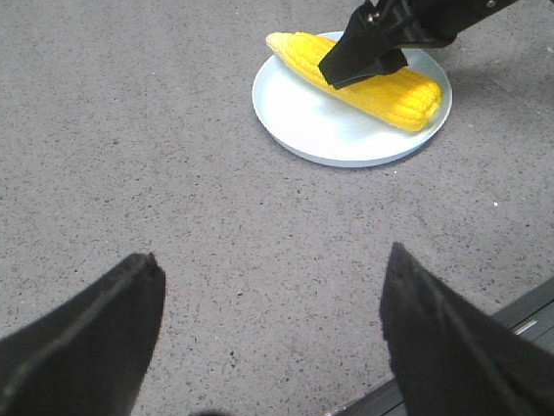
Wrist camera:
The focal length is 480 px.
Input: Which one's further back, the spot at pixel (199, 104) or the spot at pixel (269, 248)?
1. the spot at pixel (269, 248)
2. the spot at pixel (199, 104)
Output: 2.
Input: What distance separates the spot at pixel (173, 231) from the camera?
1. 177 cm
2. 64 cm
3. 38 cm
4. 106 cm
Output: 3.
Input: how about the spot at pixel (220, 24), is it farther than 39 cm from the camera
1. Yes
2. No
Output: 1.
Input: If I drew a straight line from the spot at pixel (269, 248) to the spot at pixel (170, 258), how long would it be?
1. 16 cm
2. 34 cm
3. 8 cm
Output: 3.
Input: What depth would a depth sensor at the camera report for the spot at pixel (498, 23)?
1. 229 cm
2. 109 cm
3. 25 cm
4. 52 cm
Output: 4.
Input: What's the distance to the spot at pixel (170, 258) from the camera position?
1. 11 cm
2. 69 cm
3. 20 cm
4. 37 cm
Output: 4.
Input: Please tell me the depth of the spot at pixel (409, 43) as seen from the camera.
1. 135 cm
2. 270 cm
3. 34 cm
4. 68 cm
Output: 3.
